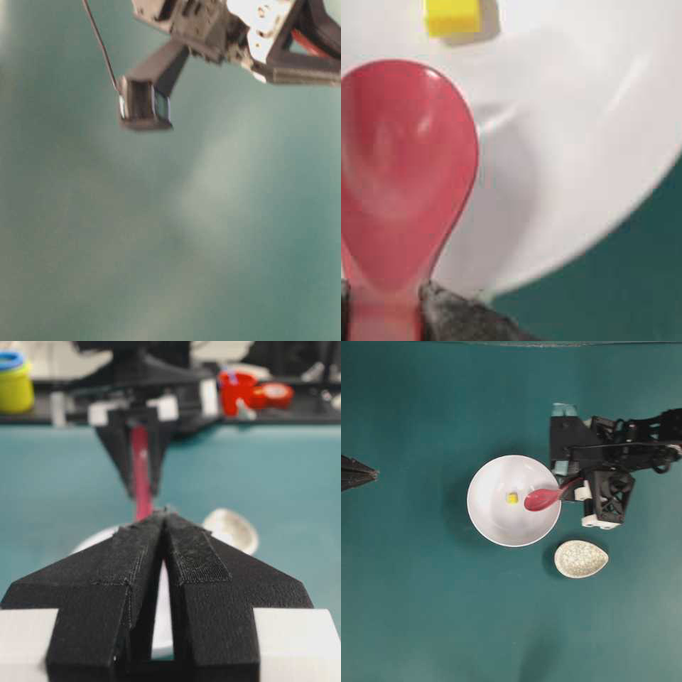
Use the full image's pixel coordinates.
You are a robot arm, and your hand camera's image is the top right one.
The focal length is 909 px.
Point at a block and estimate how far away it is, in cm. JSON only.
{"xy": [450, 6], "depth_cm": 23.7}
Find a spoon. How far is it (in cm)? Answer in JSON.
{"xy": [393, 185], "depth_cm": 19.8}
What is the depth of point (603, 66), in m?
0.229
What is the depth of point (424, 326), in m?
0.131
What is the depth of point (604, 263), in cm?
26.9
